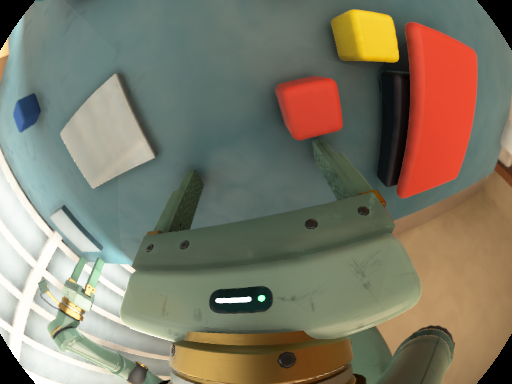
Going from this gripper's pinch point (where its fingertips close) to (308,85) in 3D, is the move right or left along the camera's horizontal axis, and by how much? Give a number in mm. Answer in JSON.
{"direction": "right", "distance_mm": 30}

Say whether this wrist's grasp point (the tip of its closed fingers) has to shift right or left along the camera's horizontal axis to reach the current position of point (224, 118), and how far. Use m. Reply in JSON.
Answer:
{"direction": "left", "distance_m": 0.023}

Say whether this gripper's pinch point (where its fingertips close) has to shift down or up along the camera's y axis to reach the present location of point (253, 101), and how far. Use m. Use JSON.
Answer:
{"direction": "up", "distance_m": 0.042}

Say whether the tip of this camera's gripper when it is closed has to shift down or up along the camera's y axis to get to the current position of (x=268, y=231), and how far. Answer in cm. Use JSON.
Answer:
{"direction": "down", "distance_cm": 3.9}

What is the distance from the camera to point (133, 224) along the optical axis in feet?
0.662

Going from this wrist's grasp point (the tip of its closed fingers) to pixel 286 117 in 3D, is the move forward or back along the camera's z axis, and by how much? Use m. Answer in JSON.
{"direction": "back", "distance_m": 0.051}

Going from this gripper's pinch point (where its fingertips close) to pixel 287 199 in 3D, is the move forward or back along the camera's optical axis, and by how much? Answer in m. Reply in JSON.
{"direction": "forward", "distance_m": 0.027}

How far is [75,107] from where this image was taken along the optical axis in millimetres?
96

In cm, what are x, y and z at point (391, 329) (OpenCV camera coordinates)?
(138.9, 141.0, 101.9)

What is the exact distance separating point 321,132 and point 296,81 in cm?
3.7

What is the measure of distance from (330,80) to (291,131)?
0.040 m

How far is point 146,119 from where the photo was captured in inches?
4.71

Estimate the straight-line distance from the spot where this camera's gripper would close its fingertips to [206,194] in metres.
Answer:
0.059

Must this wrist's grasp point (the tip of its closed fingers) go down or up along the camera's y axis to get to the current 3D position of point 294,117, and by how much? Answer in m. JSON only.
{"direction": "up", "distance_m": 0.018}

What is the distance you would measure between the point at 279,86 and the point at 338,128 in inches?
1.79

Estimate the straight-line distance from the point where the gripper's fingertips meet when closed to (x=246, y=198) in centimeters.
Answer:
4.1

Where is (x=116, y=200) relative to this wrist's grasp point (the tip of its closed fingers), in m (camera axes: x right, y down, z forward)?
(-0.175, 0.035, 0.023)

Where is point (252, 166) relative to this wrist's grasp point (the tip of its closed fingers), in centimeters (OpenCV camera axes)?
(-0.2, 0.2, 0.2)

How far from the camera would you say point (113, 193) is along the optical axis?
6.58 inches

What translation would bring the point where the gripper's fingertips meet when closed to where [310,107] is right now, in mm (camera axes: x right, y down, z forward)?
(32, -23, -62)
